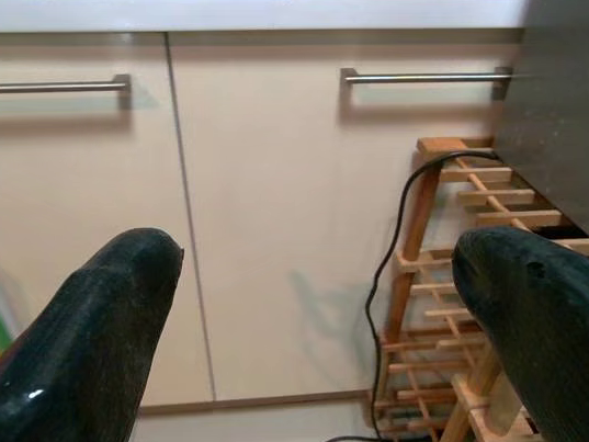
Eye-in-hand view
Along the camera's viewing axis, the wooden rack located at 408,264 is 59.2 centimetres out.
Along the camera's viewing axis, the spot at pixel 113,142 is 49.3 centimetres out.
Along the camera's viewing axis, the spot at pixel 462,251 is 10.2 centimetres out.
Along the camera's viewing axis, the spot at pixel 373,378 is 82.9 centimetres out.
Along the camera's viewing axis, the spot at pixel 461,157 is 50.1 centimetres out.
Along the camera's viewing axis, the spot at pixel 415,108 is 50.5 centimetres out.
